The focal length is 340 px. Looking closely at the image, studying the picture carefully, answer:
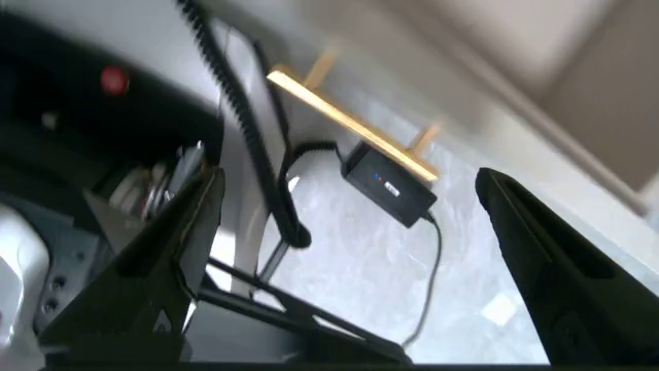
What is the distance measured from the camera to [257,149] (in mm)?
444

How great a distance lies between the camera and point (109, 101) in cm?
42.3

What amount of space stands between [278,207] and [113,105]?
0.25m

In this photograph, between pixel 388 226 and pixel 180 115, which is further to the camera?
pixel 388 226

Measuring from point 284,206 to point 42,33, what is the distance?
355 millimetres

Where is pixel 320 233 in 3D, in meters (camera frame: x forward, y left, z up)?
(0.751, 0.018, -0.110)

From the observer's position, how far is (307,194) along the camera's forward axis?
712 mm

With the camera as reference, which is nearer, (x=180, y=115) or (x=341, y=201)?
(x=180, y=115)

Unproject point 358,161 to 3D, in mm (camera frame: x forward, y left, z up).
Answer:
(669, -59, 44)

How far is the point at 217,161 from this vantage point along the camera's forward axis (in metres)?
0.45

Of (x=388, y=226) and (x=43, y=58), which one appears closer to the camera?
(x=43, y=58)

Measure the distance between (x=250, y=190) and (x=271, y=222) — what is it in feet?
0.28

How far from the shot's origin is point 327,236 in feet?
2.50

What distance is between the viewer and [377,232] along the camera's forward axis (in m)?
0.77

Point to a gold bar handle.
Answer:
(350, 123)

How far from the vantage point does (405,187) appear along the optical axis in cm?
70.4

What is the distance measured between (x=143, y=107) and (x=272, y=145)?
0.554 feet

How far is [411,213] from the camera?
0.74 metres
